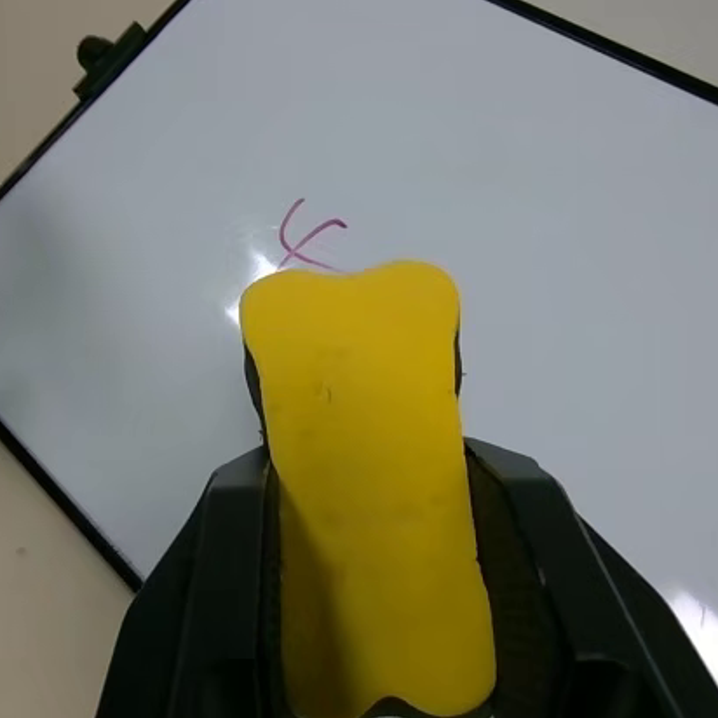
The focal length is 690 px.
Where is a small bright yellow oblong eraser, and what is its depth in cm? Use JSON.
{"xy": [352, 351], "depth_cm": 9.9}
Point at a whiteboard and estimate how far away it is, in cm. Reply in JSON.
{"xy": [514, 173], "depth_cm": 18.8}
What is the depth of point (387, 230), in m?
0.192
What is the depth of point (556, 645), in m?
0.063
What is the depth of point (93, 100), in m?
0.228
